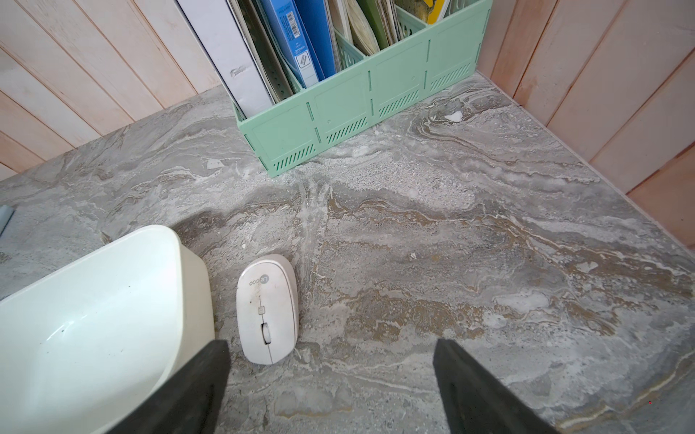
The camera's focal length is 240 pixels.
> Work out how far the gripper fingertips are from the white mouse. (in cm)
15.4 centimeters
